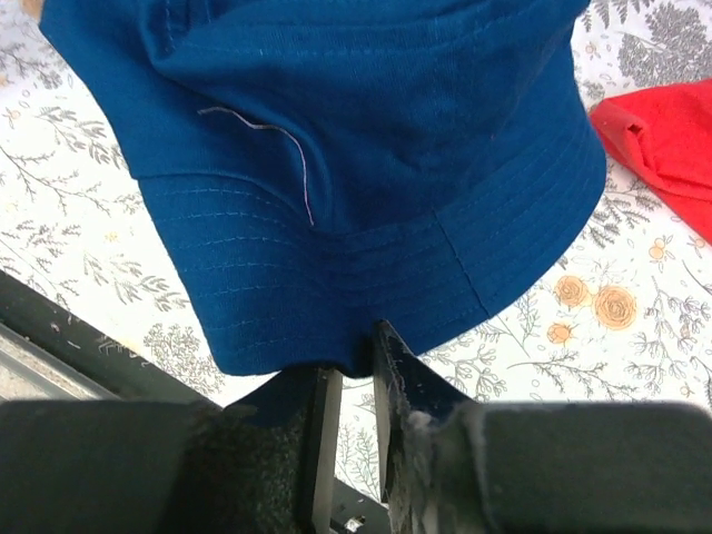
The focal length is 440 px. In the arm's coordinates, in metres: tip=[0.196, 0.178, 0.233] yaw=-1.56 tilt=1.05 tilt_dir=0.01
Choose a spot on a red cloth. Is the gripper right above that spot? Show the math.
Red cloth: pixel (656, 130)
Spot straight below the gripper: (359, 341)
Gap right in the image ~ 0.265 m
Gap up in the image ~ 0.185 m
Image right, in the arm's axes = (cos(yaw), sin(yaw)) = (cos(-1.56), sin(-1.56)) = (0.011, -1.000)
Image up, in the arm's axes = (-sin(yaw), cos(yaw)) = (1.000, 0.011)
Move = gap right * image right + gap up * image up = 0.265 * (0.011, -1.000) + 0.185 * (1.000, 0.011) = (0.188, -0.263) m
Goal = tip + move = (0.196, 0.178) + (0.188, -0.263) = (0.384, -0.085) m
Length of the move = sqrt(0.188**2 + (-0.263)**2) = 0.323 m
Lined up (within 0.02 m)? 0.323 >= 0.02, so no
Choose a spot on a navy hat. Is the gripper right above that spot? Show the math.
Navy hat: pixel (309, 158)
Spot straight below the gripper: (359, 341)
Gap right in the image ~ -0.016 m
Gap up in the image ~ 0.056 m
Image right, in the arm's axes = (cos(yaw), sin(yaw)) = (cos(-1.56), sin(-1.56)) = (0.011, -1.000)
Image up, in the arm's axes = (-sin(yaw), cos(yaw)) = (1.000, 0.011)
Move = gap right * image right + gap up * image up = -0.016 * (0.011, -1.000) + 0.056 * (1.000, 0.011) = (0.056, 0.017) m
Goal = tip + move = (0.196, 0.178) + (0.056, 0.017) = (0.252, 0.195) m
Length of the move = sqrt(0.056**2 + 0.017**2) = 0.059 m
Lined up (within 0.02 m)? 0.059 >= 0.02, so no
